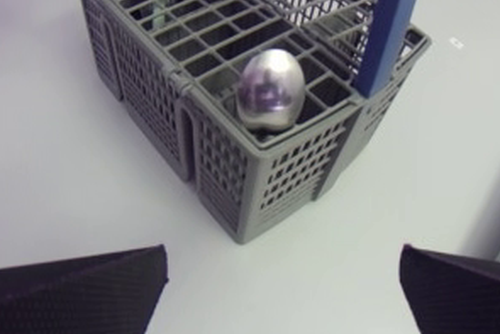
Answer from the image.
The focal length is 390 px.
### Is the silver spoon located at (272, 87)'s width under 10 mm?
no

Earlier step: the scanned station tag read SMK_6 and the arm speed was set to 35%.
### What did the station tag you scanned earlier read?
The station tag read SMK_6.

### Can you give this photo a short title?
Silver utensil in a grey basket

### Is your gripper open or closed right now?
It is open.

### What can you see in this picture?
A grey plastic cutlery basket stands on a white surface, with a shiny silver spoon-like piece sticking up from one slot, a blue upright part beside it, and two dark gripper fingers in the lower corners.

